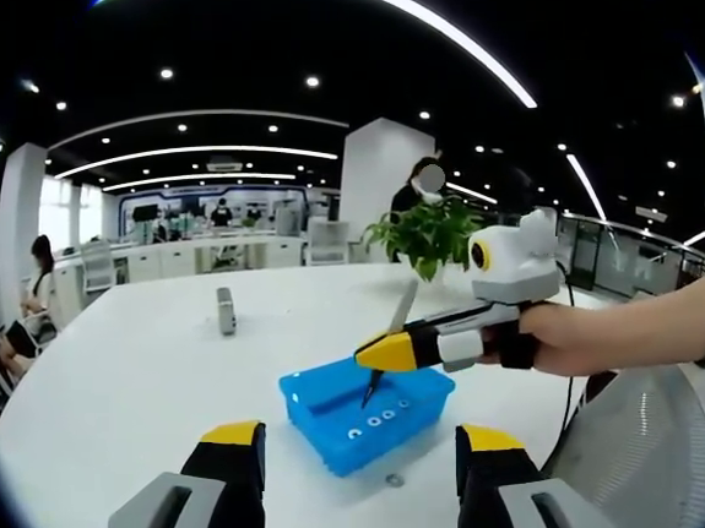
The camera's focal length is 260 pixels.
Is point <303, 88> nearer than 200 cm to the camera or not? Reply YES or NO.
NO
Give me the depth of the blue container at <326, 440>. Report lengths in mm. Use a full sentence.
From the viewpoint of this photo, the blue container at <326, 440> is 170 mm away.
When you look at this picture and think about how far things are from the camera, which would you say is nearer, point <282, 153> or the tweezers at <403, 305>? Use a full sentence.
Out of point <282, 153> and the tweezers at <403, 305>, closest to the camera is the tweezers at <403, 305>.
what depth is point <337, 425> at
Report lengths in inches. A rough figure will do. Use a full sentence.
The estimated depth of point <337, 425> from the camera is 10 in.
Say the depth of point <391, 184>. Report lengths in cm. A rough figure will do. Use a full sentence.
From the viewpoint of this photo, point <391, 184> is 335 cm away.
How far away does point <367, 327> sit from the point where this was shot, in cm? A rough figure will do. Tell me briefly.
The camera sees point <367, 327> at a depth of 53 cm.
